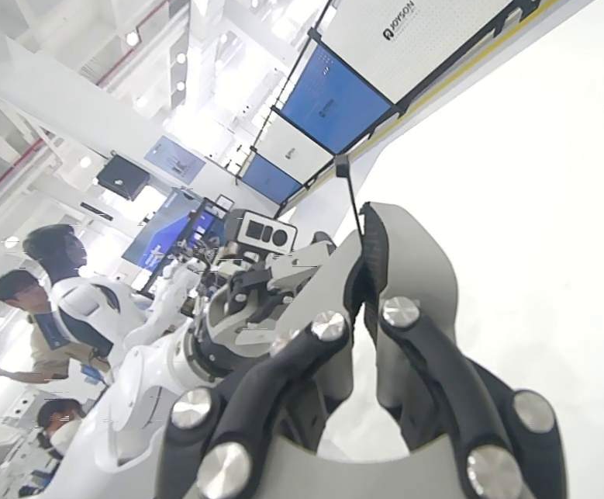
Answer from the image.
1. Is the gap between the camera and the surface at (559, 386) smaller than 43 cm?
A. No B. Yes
B.
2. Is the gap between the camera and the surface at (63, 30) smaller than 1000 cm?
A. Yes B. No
A.
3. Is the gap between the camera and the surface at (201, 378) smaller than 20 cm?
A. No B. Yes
A.
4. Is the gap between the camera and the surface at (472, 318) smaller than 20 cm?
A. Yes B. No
B.
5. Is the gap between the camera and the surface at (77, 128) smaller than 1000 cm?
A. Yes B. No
A.
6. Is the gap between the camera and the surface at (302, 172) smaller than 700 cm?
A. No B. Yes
B.
